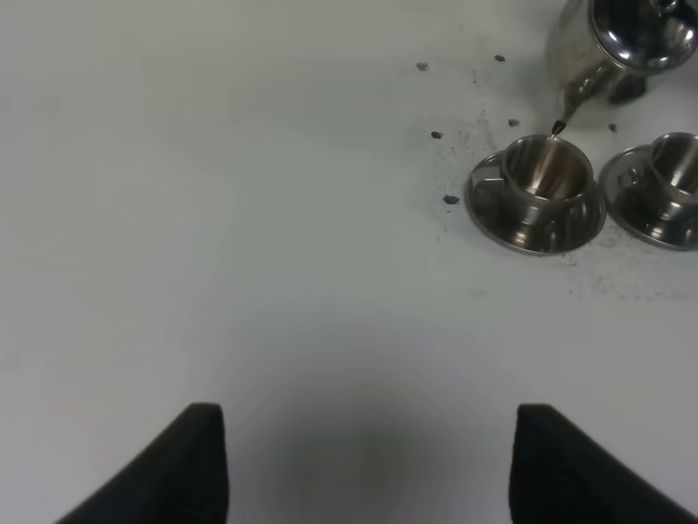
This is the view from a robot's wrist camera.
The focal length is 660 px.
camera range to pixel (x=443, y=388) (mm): 374
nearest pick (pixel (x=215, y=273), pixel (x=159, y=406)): pixel (x=159, y=406)
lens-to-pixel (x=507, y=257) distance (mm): 435
